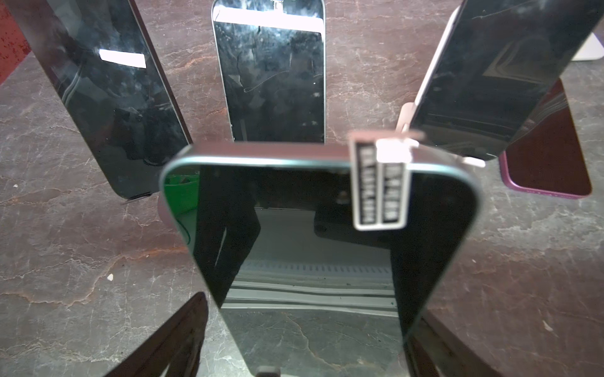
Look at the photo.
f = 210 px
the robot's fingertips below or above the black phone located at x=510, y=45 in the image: below
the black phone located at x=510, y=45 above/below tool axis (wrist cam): up by 10 cm
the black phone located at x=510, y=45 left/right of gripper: right
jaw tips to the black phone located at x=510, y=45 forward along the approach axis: 10 cm
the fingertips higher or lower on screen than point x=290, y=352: higher
